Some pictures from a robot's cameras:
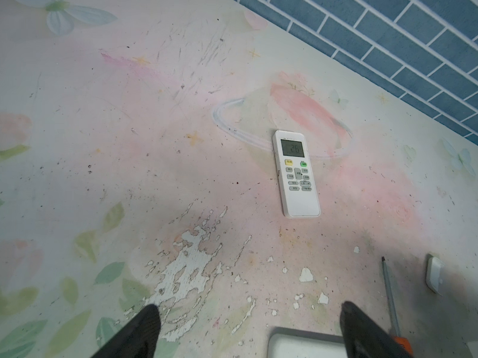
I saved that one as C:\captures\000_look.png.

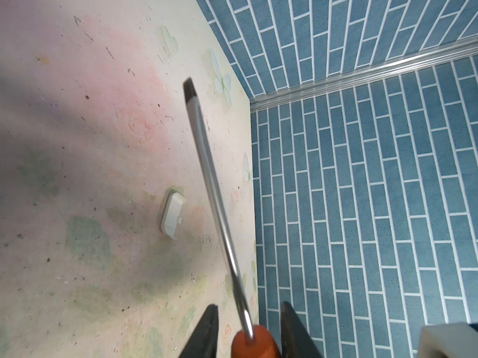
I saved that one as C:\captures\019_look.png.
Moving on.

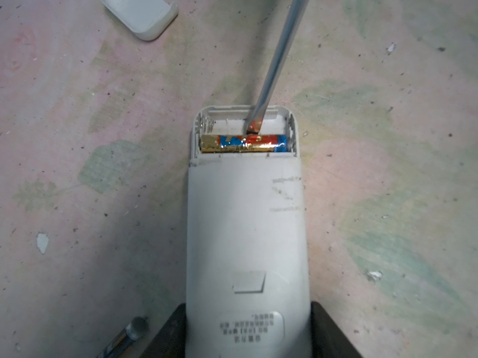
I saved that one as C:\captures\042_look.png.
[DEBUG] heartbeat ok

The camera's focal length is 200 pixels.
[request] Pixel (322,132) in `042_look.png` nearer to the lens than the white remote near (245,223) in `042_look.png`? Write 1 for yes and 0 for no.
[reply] 0
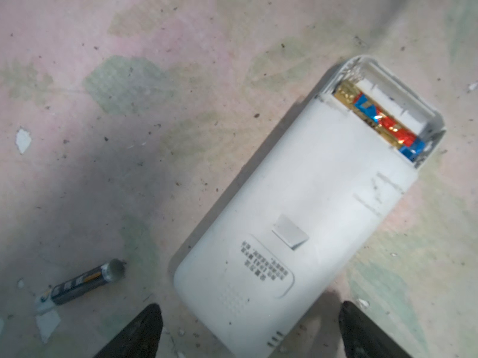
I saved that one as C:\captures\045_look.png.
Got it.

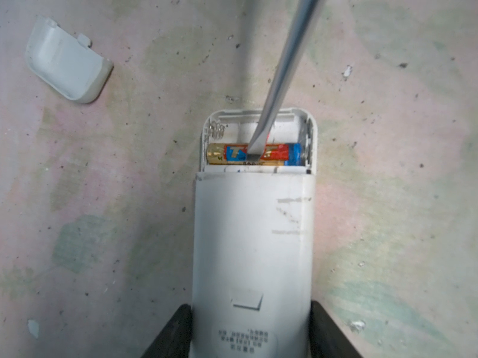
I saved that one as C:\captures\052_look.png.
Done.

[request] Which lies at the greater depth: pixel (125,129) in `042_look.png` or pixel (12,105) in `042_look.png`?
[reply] Pixel (12,105) in `042_look.png`.
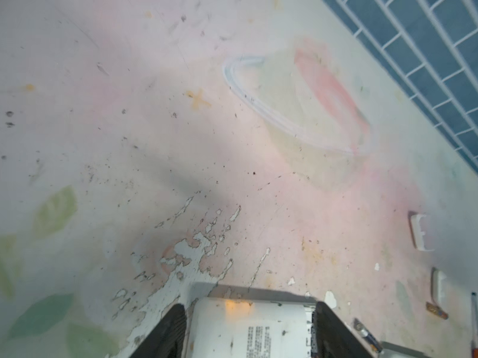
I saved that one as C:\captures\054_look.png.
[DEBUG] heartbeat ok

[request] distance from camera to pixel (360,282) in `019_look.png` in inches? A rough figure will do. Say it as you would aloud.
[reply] Twenty-one inches.
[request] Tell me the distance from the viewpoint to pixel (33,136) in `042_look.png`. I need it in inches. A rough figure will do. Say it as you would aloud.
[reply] Six inches.
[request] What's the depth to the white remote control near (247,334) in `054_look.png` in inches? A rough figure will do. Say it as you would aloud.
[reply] Five inches.
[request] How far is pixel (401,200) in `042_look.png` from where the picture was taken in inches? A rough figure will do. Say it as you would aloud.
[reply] Four inches.
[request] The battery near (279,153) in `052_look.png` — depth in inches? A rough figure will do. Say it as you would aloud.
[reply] Three inches.
